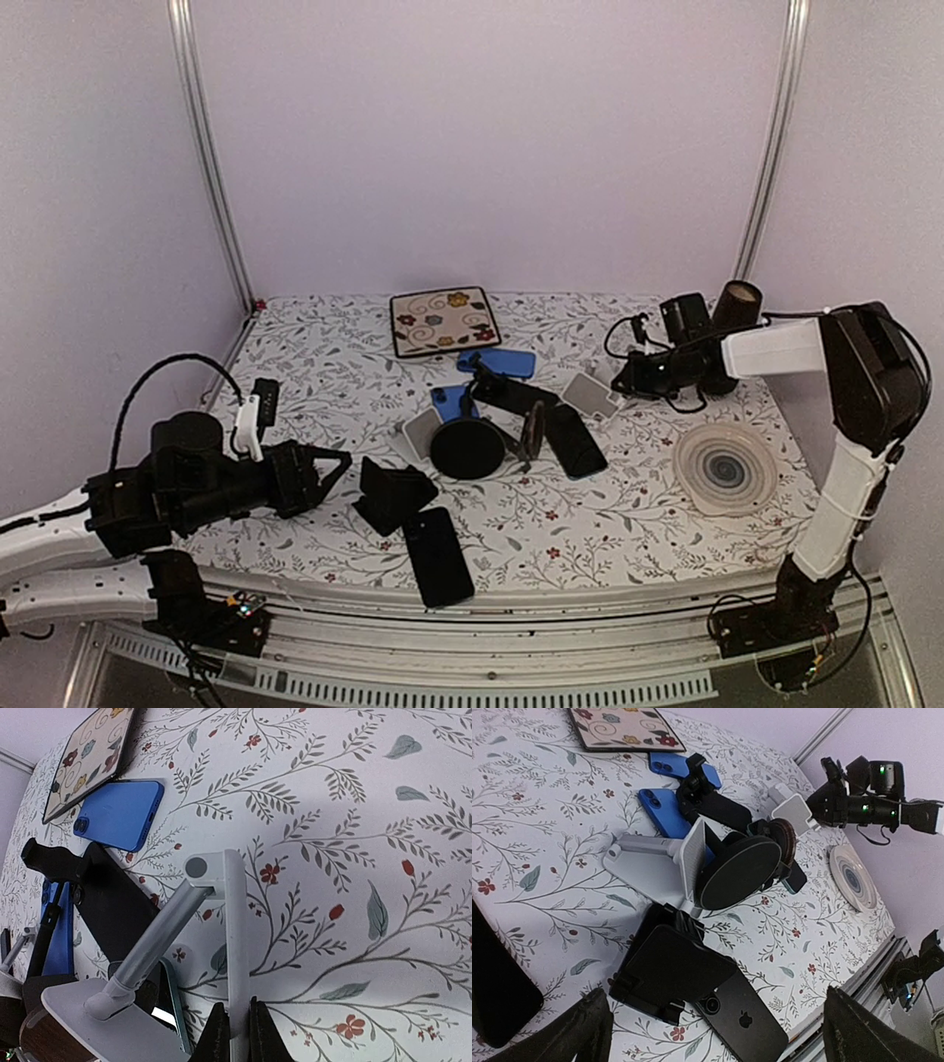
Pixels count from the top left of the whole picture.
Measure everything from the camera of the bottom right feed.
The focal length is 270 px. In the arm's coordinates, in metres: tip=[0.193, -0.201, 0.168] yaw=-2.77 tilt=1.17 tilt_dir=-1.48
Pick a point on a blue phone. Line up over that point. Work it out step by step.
Blue phone: at (663, 812)
Where the gripper would land: (620, 1020)
Offset right in the picture ≈ 0.008 m
Offset up in the picture ≈ 0.265 m
Picture right, in the arm's axes = (cos(yaw), sin(yaw)) = (cos(-2.77), sin(-2.77)) = (-0.932, -0.363)
Picture up, in the arm's axes = (-sin(yaw), cos(yaw)) = (0.363, -0.932)
Move = offset right * picture right + offset up * picture up = 0.008 * (-0.932, -0.363) + 0.265 * (0.363, -0.932) = (0.089, -0.250) m
New position = tip + move = (0.193, -0.201) + (0.089, -0.250) = (0.282, -0.451) m
Distance to move = sqrt(0.089^2 + (-0.250)^2) = 0.265 m
Lined up before moving (within 0.02 m)? 0.265 >= 0.02, so no
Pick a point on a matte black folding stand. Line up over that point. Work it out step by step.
Matte black folding stand: at (672, 965)
Where the gripper would land: (620, 1020)
Offset right in the picture ≈ 0.018 m
Offset up in the picture ≈ 0.041 m
Picture right, in the arm's axes = (cos(yaw), sin(yaw)) = (cos(-2.77), sin(-2.77)) = (-0.932, -0.363)
Picture up, in the arm's axes = (-sin(yaw), cos(yaw)) = (0.363, -0.932)
Move = offset right * picture right + offset up * picture up = 0.018 * (-0.932, -0.363) + 0.041 * (0.363, -0.932) = (-0.002, -0.045) m
New position = tip + move = (0.193, -0.201) + (-0.002, -0.045) = (0.191, -0.246) m
Distance to move = sqrt((-0.002)^2 + (-0.045)^2) = 0.045 m
Lined up before moving (within 0.02 m)? 0.045 >= 0.02, so no
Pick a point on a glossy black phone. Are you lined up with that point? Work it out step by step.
Glossy black phone: at (742, 1023)
Where the gripper would land: (620, 1020)
Offset right in the picture ≈ 0.130 m
Offset up in the picture ≈ 0.005 m
Picture right, in the arm's axes = (cos(yaw), sin(yaw)) = (cos(-2.77), sin(-2.77)) = (-0.932, -0.363)
Picture up, in the arm's axes = (-sin(yaw), cos(yaw)) = (0.363, -0.932)
Move = offset right * picture right + offset up * picture up = 0.130 * (-0.932, -0.363) + 0.005 * (0.363, -0.932) = (-0.119, -0.052) m
New position = tip + move = (0.193, -0.201) + (-0.119, -0.052) = (0.074, -0.253) m
Distance to move = sqrt((-0.119)^2 + (-0.052)^2) = 0.130 m
Lined up (within 0.02 m)? 0.130 >= 0.02, so no
